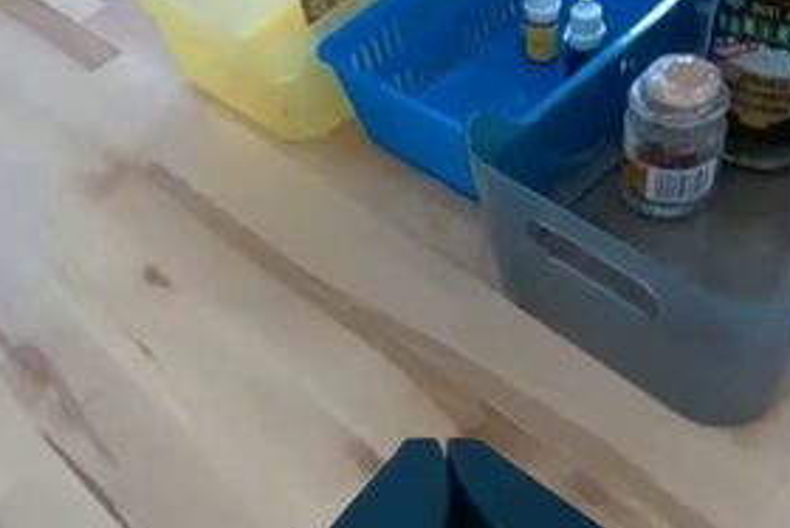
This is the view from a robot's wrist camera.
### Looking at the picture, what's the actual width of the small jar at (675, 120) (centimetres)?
4.0

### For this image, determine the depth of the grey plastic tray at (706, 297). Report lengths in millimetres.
277

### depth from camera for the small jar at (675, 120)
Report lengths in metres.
0.358

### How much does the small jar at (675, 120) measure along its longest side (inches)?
2.6

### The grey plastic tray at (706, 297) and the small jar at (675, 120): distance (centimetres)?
11.0

